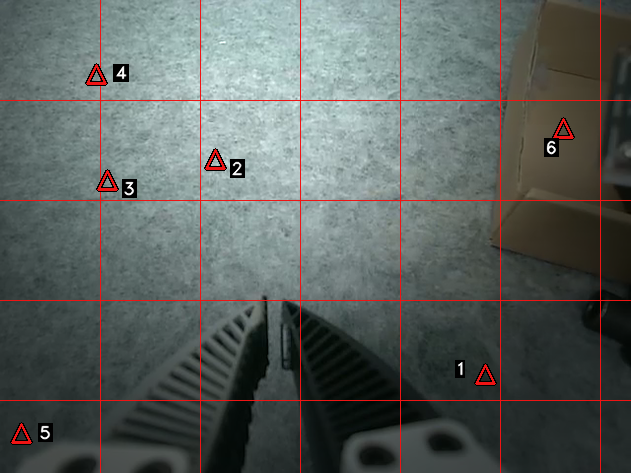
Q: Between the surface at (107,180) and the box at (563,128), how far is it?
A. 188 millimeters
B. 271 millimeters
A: B
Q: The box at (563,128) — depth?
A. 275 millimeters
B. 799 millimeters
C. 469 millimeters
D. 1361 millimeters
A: A
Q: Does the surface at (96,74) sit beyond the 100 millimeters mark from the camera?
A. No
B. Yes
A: B
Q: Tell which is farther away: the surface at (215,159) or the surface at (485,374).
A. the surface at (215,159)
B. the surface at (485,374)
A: A
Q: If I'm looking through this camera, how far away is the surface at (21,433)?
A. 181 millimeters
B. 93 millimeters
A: A
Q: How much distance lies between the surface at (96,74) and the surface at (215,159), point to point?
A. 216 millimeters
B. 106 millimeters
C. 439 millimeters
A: B
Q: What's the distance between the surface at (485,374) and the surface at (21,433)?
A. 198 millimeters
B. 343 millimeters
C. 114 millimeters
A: A
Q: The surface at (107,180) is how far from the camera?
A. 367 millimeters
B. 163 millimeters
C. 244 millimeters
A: C
